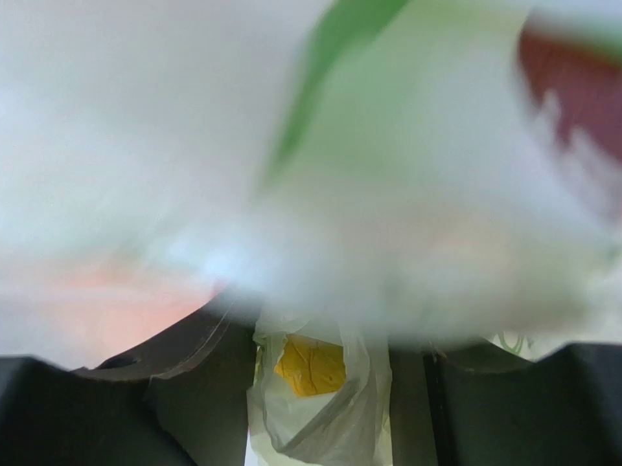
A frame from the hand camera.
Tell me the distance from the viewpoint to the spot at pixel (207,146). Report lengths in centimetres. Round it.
24 centimetres
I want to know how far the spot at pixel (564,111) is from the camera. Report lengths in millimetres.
243 millimetres
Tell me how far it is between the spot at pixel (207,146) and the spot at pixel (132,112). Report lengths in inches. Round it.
2 inches
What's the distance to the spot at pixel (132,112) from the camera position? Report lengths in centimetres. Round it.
24 centimetres
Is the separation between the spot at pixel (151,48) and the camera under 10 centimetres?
nope
